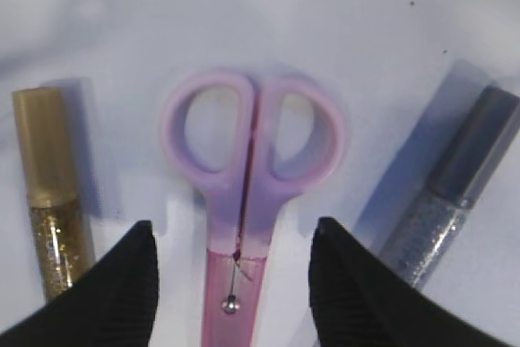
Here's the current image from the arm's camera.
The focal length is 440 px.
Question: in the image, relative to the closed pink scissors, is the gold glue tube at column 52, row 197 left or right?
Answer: Left.

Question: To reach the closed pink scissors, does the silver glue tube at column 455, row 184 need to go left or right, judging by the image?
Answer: Left.

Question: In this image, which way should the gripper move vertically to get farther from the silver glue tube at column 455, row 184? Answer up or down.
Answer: Down.

